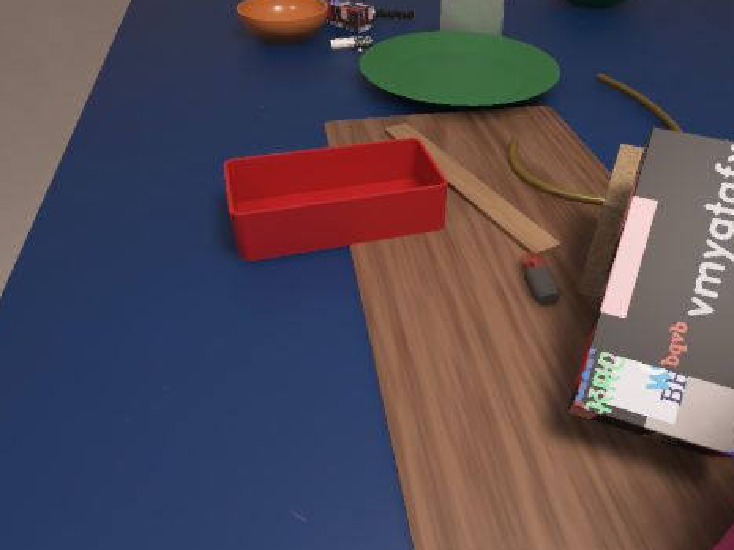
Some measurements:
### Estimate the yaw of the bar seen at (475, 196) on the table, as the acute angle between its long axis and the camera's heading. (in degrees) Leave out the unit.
26

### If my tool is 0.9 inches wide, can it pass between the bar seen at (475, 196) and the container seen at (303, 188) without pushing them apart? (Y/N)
N

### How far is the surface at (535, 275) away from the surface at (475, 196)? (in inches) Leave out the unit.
3.9

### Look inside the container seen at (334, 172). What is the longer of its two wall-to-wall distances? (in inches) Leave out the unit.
5.0

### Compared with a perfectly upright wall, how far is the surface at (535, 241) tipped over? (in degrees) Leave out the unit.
89

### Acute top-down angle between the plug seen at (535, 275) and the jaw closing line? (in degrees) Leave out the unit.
81

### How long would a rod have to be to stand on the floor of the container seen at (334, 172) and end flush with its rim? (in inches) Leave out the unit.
1.2

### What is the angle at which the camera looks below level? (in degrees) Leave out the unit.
39

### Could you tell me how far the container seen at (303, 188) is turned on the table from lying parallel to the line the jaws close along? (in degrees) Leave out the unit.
17

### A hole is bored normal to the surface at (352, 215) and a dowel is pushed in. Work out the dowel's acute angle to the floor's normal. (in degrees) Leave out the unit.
90

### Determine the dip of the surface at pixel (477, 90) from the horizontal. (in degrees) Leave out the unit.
0

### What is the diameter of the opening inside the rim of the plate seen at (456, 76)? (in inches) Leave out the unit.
7.5

